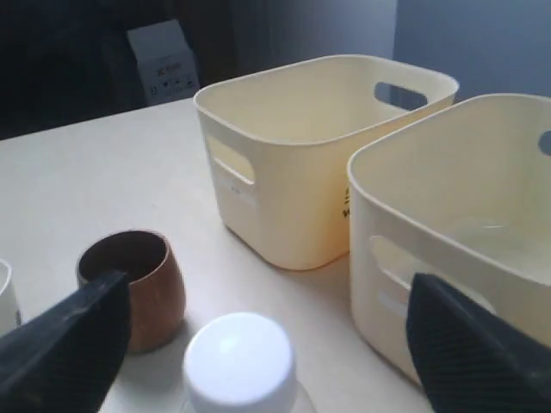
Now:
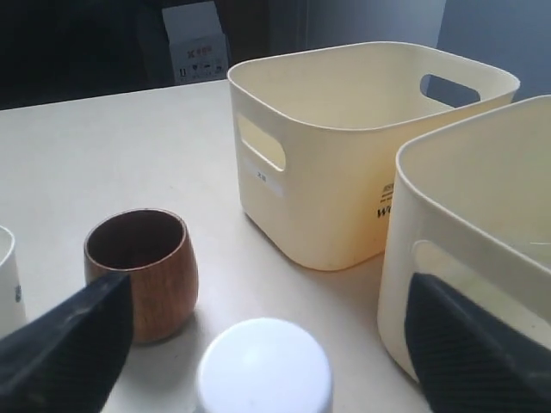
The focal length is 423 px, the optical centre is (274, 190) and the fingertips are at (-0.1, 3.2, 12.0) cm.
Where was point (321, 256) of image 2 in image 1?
[297, 258]
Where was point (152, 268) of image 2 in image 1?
[141, 282]
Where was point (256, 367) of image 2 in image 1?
[230, 352]
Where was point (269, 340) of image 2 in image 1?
[240, 330]
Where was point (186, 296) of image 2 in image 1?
[174, 306]
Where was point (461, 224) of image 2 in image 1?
[404, 220]
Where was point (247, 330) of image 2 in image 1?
[223, 324]
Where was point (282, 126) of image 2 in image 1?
[249, 145]
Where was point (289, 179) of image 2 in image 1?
[260, 191]
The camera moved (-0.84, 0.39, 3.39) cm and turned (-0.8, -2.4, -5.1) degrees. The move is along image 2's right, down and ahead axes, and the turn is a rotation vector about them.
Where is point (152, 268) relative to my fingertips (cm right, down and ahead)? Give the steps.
Match in image 1: (141, 282)
Lens distortion: small
With the camera's turn undone = (141, 282) rotated by (0.8, 2.4, 5.1) degrees = (153, 264)
Disparity in y = 264 − 268 = -4 px, too small to triangulate
Estimated depth ≈ 26.5 cm
Right of the camera = (x − centre x) × depth / focal length = (152 − 274) × 26.5 / 423 = -7.6 cm
Down from the camera = (y − centre y) × depth / focal length = (268 − 190) × 26.5 / 423 = 4.9 cm
Offset = (right, down, depth) − fingertips = (-7.6, 4.9, 26.5) − (-0.1, 3.2, 12.0) = (-7.5, 1.7, 14.5) cm
Between the fingers? no
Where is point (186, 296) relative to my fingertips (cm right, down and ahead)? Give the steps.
Match in image 1: (174, 306)
Lens distortion: small
With the camera's turn undone = (174, 306) rotated by (0.8, 2.4, 5.1) degrees = (183, 290)
Disparity in y = 290 − 296 = -6 px, too small to triangulate
Estimated depth ≈ 30.0 cm
Right of the camera = (x − centre x) × depth / focal length = (186 − 274) × 30.0 / 423 = -6.2 cm
Down from the camera = (y − centre y) × depth / focal length = (296 − 190) × 30.0 / 423 = 7.5 cm
Offset = (right, down, depth) − fingertips = (-6.2, 7.5, 30.0) − (-0.1, 3.2, 12.0) = (-6.1, 4.3, 18.0) cm
Between the fingers? no
